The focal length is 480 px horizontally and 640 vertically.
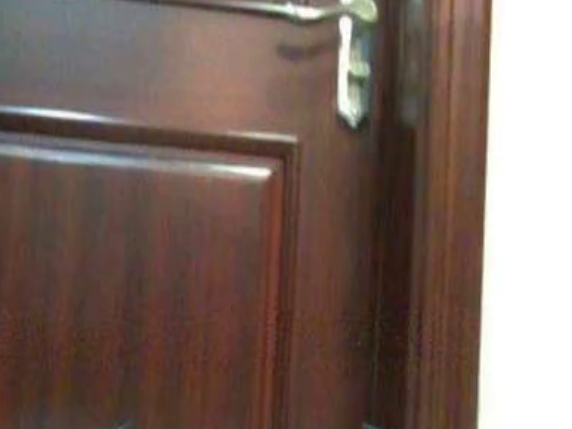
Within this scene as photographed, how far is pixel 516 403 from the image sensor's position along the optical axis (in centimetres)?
57.9

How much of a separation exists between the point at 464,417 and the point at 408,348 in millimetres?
81

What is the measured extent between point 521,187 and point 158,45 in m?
0.466

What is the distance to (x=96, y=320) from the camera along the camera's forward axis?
603 mm

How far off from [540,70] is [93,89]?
21.49 inches

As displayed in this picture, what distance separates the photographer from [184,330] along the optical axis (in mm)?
622

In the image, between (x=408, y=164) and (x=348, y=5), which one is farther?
(x=348, y=5)

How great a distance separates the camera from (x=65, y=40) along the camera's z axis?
0.621m

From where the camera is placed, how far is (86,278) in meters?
0.604

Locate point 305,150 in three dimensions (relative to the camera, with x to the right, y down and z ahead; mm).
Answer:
(23, -64, 668)

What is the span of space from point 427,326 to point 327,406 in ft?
0.537

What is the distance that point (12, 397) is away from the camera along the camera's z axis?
575mm

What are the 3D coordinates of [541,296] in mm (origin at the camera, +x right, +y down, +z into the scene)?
(292, 73, 594)

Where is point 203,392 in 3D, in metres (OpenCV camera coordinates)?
(-0.110, 0.177, 0.621)

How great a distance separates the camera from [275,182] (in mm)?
658

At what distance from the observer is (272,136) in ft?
2.171

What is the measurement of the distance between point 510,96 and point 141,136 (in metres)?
0.451

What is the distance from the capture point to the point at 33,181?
599mm

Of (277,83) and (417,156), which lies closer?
(417,156)

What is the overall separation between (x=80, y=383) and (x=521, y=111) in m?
0.595
